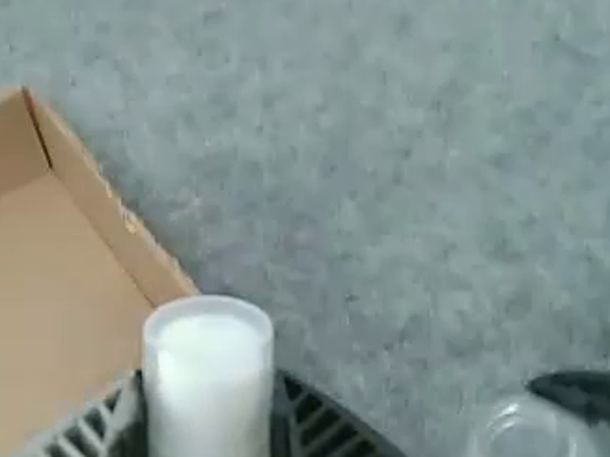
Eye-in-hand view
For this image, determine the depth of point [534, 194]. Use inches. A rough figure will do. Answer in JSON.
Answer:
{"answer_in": 16}
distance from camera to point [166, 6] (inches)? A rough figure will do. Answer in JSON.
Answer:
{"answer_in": 18}
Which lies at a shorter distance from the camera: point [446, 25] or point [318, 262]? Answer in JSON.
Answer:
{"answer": "point [318, 262]"}
